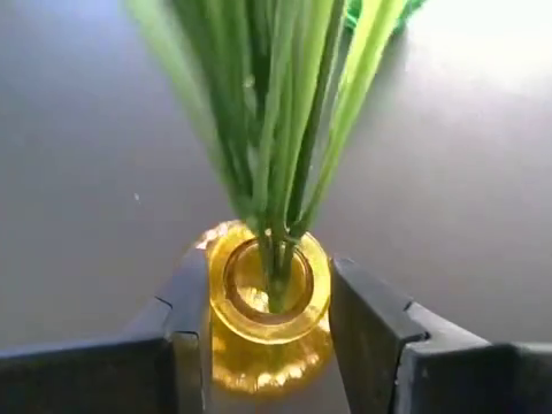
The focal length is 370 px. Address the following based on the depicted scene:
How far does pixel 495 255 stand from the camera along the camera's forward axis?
0.219 metres

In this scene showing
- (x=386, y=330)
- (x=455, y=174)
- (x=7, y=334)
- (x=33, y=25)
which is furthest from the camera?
(x=33, y=25)

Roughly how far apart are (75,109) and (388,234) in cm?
22.2

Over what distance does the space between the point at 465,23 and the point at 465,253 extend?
0.183 m

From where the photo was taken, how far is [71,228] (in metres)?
0.217

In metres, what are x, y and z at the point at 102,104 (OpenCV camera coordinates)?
(-0.121, -0.072, 0.253)

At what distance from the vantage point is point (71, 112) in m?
0.250

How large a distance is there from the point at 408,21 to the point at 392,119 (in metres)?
0.092

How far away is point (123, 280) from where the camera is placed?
206 mm

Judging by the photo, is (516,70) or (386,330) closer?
(386,330)

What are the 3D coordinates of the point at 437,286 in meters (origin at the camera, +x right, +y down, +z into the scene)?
(0.089, 0.044, 0.211)

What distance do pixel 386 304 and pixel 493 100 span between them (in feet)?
0.804

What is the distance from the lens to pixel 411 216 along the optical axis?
8.96 inches

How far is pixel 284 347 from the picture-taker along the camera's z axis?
105 mm

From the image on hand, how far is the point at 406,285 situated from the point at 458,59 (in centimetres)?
17.4

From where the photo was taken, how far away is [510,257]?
0.219 meters

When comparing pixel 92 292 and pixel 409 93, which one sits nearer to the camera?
pixel 92 292

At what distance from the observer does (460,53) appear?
0.279 meters

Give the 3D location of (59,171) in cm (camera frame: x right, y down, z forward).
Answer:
(-13.9, -2.3, 23.1)

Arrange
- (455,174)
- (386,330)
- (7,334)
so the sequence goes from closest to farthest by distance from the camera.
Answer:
1. (386,330)
2. (7,334)
3. (455,174)

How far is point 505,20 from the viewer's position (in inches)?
11.46

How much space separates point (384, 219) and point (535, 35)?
19.5 cm
